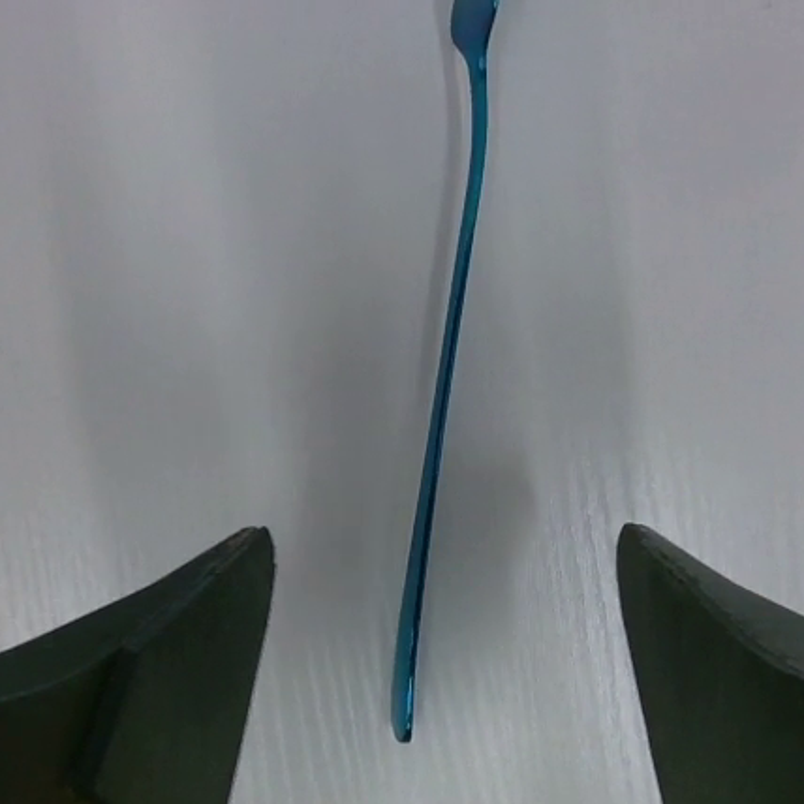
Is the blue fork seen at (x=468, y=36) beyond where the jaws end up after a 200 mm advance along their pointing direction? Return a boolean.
False
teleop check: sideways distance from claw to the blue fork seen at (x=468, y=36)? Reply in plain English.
To line the gripper up with the blue fork seen at (x=468, y=36), it needs to move 5 mm to the right.
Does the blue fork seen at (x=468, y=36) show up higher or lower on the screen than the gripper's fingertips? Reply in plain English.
The blue fork seen at (x=468, y=36) is higher in the photo.
